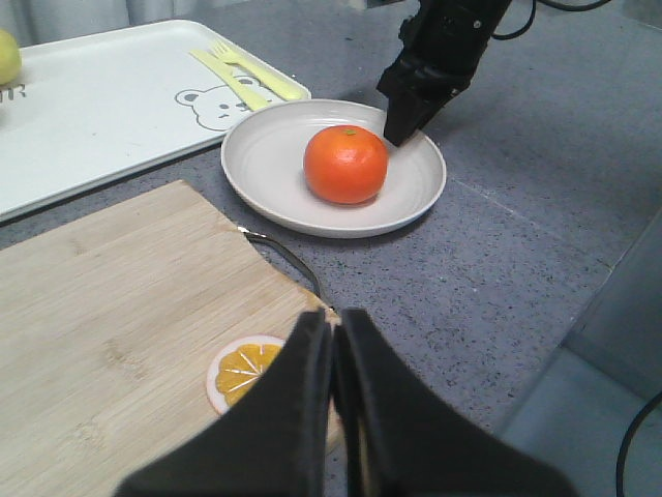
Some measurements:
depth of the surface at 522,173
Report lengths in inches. 20 in.
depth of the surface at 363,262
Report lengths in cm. 39 cm.
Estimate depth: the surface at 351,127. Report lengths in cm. 43 cm.
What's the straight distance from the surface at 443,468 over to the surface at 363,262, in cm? 33 cm.
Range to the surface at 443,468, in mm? 61 mm.
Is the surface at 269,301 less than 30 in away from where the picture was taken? Yep.
